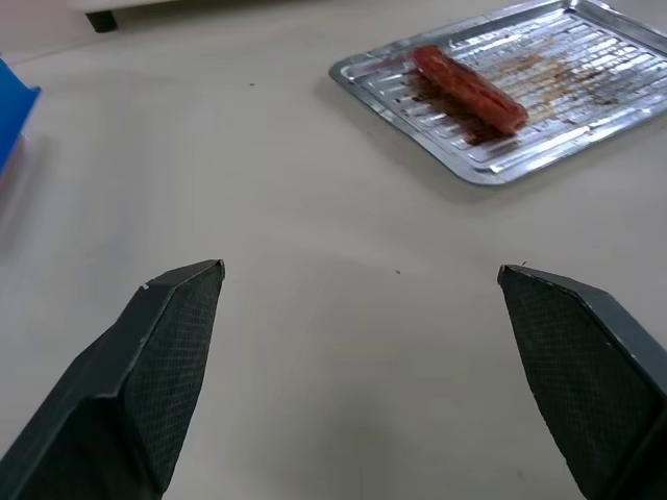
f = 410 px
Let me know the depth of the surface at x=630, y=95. Close to 22.9 centimeters.
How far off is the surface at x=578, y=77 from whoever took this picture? The camera is 24.0 centimeters from the surface at x=578, y=77.
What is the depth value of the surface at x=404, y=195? Depth: 18.0 centimeters.
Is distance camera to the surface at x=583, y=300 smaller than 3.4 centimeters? No.
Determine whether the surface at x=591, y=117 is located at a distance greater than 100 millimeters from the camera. Yes.
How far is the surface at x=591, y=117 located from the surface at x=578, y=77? Roughly 4.2 centimeters in a straight line.
